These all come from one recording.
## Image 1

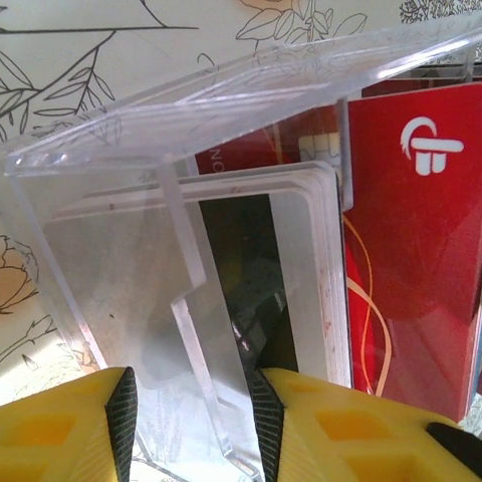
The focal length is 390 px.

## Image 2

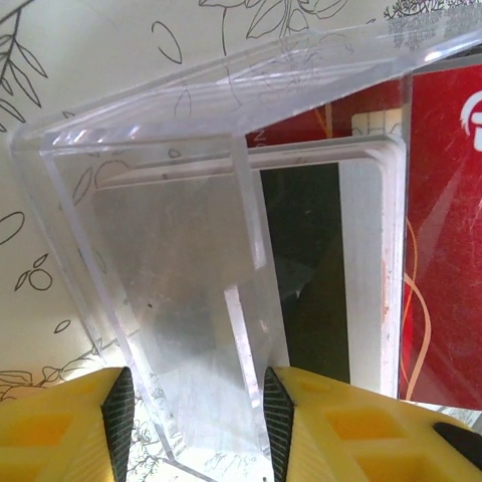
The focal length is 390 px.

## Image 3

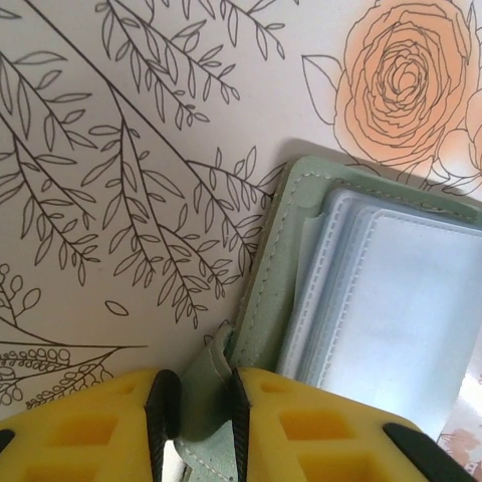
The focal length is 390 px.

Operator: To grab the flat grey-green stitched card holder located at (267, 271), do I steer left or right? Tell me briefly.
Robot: Easy: right.
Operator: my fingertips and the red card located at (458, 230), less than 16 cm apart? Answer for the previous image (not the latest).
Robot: Yep.
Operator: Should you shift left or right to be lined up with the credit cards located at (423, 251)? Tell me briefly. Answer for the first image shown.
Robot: Looks like right.
